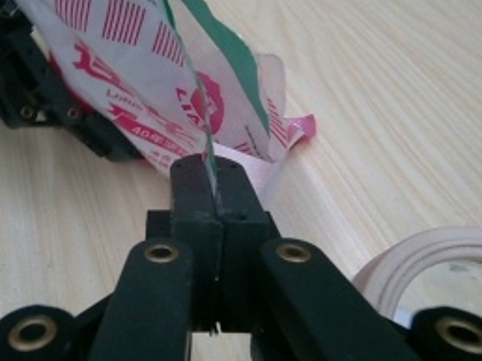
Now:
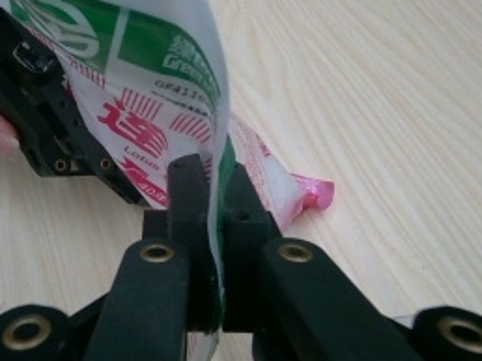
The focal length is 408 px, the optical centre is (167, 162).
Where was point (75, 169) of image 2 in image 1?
moved
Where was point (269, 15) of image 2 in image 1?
out of view
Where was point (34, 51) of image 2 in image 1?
moved
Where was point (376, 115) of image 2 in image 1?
[405, 85]
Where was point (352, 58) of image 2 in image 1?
[379, 33]
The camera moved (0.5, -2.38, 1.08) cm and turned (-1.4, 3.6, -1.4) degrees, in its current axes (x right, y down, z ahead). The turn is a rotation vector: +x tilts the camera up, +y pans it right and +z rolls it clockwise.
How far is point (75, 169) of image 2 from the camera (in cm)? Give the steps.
Same point in image 1: it moved, so can't triangulate
Estimated depth ≈ 18.8 cm
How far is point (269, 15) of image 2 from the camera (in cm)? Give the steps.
Same point in image 1: out of view, so can't triangulate
Estimated depth ≈ 30.8 cm
